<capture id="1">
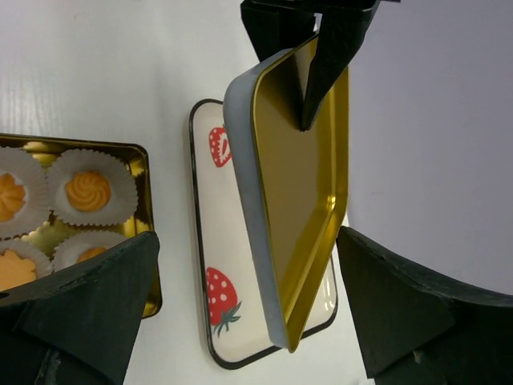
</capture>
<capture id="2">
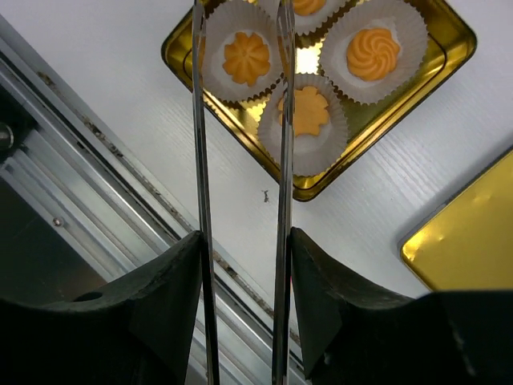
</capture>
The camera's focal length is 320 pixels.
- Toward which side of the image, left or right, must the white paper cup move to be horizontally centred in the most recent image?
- left
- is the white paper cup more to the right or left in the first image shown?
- left
